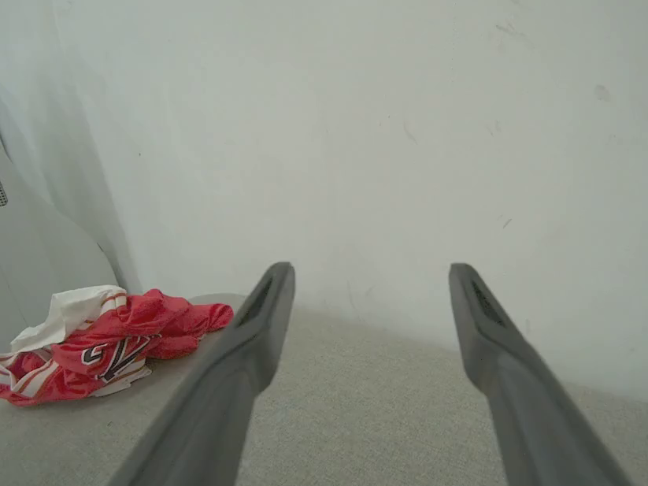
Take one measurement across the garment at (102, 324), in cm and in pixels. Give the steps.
Actual size ≈ 10.5 cm
Edge pixels: (97, 287), (111, 392)
Size in pixels = sqrt((111 - 97)^2 + (392 - 287)^2) = 106 px
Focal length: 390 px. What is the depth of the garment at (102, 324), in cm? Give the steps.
Distance from the camera = focal length * actual size / size in pixels = 390 * 10.5 / 106 = 38.6 cm
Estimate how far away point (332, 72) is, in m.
0.466
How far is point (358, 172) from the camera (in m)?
0.499
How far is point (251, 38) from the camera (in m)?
0.517
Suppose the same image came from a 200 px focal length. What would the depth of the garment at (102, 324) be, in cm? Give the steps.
Distance from the camera = focal length * actual size / size in pixels = 200 * 10.5 / 106 = 19.8 cm
